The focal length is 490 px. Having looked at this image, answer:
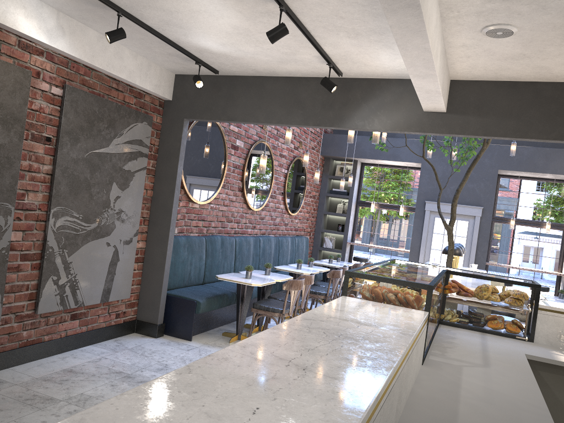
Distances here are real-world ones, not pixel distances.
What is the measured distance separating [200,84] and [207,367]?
13.1 ft

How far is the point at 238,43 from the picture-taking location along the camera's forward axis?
4.23 meters

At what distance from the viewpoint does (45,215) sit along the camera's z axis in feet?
14.0

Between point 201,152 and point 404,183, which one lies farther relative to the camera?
point 404,183

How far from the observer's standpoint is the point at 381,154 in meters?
10.6

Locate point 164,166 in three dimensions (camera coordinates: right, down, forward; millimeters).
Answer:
(-1337, -566, 5580)

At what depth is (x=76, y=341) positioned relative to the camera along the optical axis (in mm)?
4779

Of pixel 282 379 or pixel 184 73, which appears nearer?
pixel 282 379

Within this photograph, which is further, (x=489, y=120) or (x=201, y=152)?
(x=201, y=152)

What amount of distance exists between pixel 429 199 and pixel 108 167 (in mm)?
7216

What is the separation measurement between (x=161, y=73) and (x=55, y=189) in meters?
1.83

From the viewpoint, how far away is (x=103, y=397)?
3.76 metres

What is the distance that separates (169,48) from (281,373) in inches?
158

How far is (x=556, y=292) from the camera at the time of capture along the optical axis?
995 centimetres

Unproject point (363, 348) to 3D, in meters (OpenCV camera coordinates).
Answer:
(0.29, 0.48, 1.75)

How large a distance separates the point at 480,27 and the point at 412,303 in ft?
6.32

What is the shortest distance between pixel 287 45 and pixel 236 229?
4027 mm

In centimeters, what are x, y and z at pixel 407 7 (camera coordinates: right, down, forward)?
(63, -105, 245)

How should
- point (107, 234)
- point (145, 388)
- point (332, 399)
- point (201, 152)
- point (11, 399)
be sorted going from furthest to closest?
point (201, 152) → point (107, 234) → point (11, 399) → point (332, 399) → point (145, 388)

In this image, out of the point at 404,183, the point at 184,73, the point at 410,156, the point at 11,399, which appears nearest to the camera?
the point at 11,399

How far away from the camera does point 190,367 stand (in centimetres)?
132

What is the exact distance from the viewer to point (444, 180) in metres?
10.1

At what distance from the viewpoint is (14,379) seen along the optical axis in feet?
12.7
